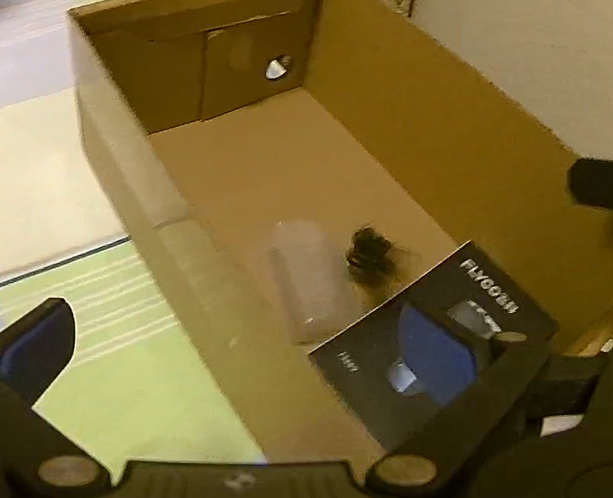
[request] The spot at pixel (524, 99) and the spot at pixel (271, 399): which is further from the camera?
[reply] the spot at pixel (524, 99)
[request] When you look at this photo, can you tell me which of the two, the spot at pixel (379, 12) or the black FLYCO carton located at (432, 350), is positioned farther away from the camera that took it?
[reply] the spot at pixel (379, 12)
